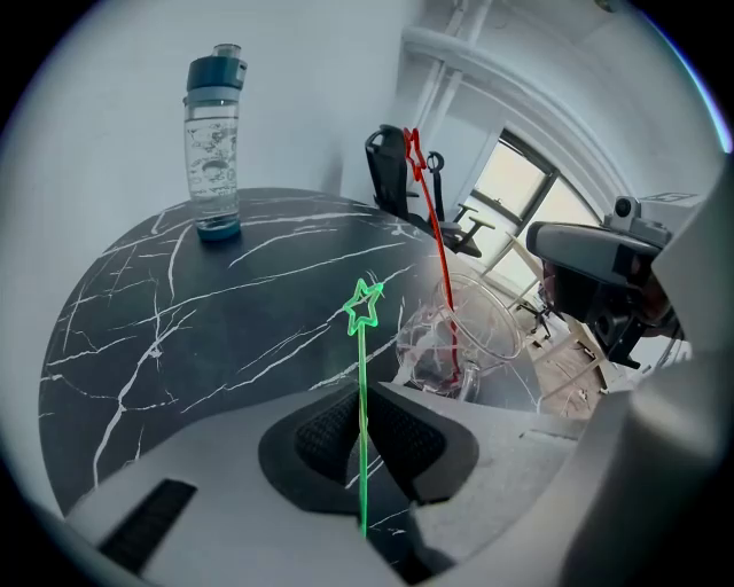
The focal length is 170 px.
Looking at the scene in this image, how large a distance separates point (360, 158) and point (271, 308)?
1705mm

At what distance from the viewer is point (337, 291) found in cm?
21.2

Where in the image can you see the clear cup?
(466, 343)

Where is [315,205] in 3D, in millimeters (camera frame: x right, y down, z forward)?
(-118, -219, 383)

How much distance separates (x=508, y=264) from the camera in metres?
2.119

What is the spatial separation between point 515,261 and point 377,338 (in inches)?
116.00

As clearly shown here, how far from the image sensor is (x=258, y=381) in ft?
0.388

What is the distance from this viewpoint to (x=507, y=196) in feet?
5.390

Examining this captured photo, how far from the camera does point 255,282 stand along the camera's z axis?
18.2cm

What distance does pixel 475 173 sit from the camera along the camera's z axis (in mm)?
1466

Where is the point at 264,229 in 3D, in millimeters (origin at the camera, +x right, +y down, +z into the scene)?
(-169, -112, 258)

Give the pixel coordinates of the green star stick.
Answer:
(362,358)

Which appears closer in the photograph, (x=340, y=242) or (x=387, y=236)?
(x=340, y=242)

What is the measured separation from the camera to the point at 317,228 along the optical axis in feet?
1.006

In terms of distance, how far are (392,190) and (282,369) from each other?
1054 mm

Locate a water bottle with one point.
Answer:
(216, 142)

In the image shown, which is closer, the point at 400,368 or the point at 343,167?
the point at 400,368

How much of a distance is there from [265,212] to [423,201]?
185.2 centimetres

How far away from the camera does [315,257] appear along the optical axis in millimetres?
246

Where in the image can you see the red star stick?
[434, 228]
